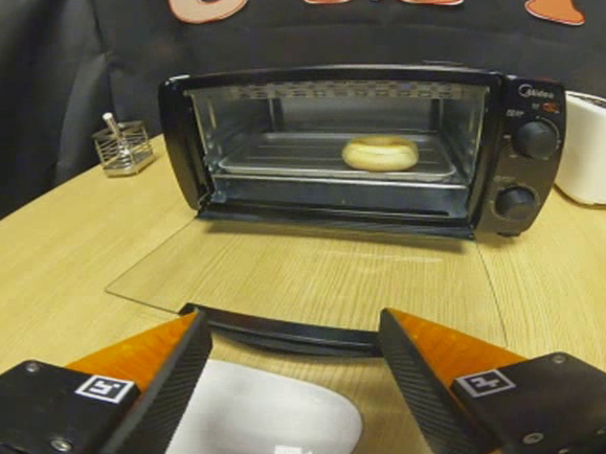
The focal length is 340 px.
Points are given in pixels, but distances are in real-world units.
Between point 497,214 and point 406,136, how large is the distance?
0.219m

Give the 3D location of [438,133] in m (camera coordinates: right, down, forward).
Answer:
(0.194, -0.149, 0.436)

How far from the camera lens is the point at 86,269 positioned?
33.1 centimetres

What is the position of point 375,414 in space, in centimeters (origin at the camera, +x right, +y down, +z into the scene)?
(4.6, 13.9, 17.8)

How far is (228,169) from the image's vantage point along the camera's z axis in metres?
0.390

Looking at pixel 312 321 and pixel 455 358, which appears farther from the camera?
pixel 312 321

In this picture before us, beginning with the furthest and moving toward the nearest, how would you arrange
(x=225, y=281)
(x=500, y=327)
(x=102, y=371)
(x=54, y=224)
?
(x=54, y=224) → (x=225, y=281) → (x=500, y=327) → (x=102, y=371)

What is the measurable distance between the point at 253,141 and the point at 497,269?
0.381 meters

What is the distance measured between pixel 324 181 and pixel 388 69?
145mm

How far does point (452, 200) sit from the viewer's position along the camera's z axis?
0.311 m

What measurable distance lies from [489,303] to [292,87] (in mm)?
293

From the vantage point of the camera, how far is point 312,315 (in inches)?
10.52

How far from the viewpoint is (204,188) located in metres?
0.397

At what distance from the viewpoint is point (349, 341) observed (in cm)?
21.1

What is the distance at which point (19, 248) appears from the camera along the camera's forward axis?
0.366 meters

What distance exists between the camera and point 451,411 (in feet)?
0.232

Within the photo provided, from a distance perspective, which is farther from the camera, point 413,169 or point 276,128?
point 276,128
